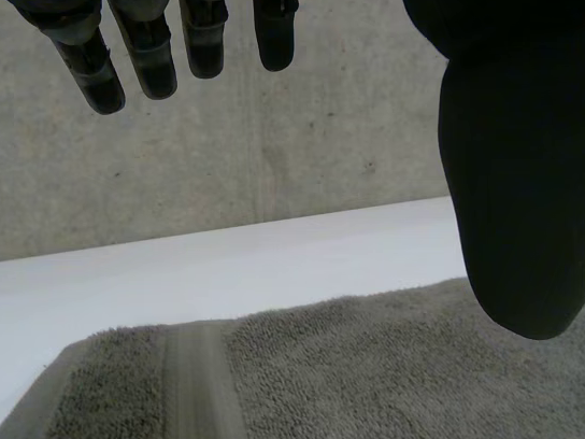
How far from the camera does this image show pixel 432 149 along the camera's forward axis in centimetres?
81.6

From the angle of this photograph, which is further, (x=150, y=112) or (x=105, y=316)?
(x=150, y=112)

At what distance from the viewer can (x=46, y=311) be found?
15.36 inches

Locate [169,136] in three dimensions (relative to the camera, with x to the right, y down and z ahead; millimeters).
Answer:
(-181, -122, 620)

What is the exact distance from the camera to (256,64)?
0.652m

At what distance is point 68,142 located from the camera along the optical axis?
0.570 metres

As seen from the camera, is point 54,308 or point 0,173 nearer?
point 54,308

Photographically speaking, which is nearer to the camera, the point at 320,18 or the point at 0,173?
the point at 0,173

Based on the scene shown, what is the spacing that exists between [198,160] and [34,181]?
0.222 metres

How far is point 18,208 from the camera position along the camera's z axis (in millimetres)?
560

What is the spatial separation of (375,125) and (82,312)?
0.565 m

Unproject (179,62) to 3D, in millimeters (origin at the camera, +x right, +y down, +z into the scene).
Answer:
(-162, -224, 607)

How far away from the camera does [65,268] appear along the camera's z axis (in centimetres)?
51.7

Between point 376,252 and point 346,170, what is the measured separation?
0.263 m

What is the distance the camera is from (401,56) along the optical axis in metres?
0.752

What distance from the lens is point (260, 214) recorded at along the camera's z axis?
2.296ft

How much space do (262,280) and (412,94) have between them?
0.507 meters
